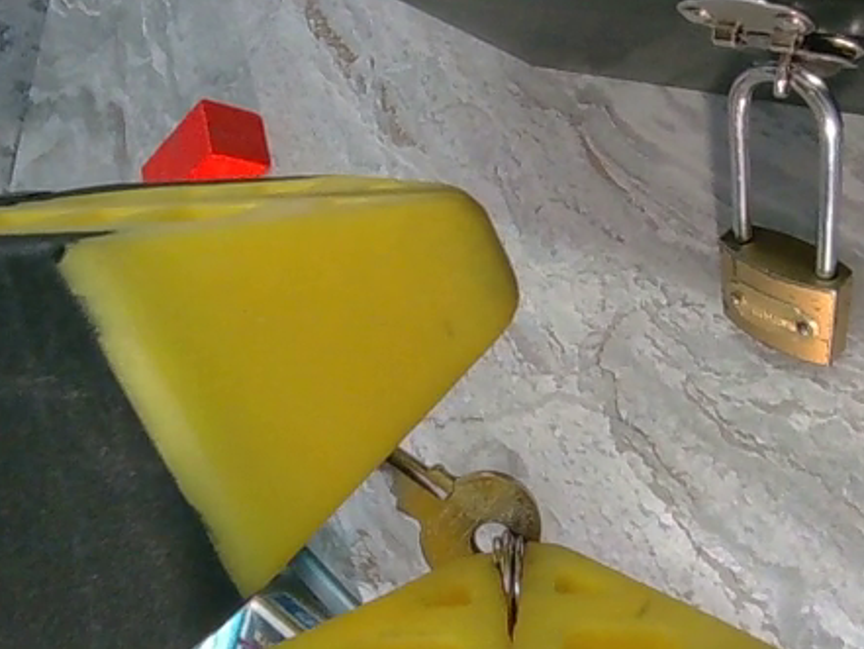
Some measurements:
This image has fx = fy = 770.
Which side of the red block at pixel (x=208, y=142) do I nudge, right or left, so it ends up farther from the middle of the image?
right
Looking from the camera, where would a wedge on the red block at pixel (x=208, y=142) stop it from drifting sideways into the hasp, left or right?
right
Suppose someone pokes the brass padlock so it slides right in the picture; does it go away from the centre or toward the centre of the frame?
away from the centre
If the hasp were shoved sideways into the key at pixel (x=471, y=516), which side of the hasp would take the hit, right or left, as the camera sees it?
left
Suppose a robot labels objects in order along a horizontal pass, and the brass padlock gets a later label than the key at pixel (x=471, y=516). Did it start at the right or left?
left
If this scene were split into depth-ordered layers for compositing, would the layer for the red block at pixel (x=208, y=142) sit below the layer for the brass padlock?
yes
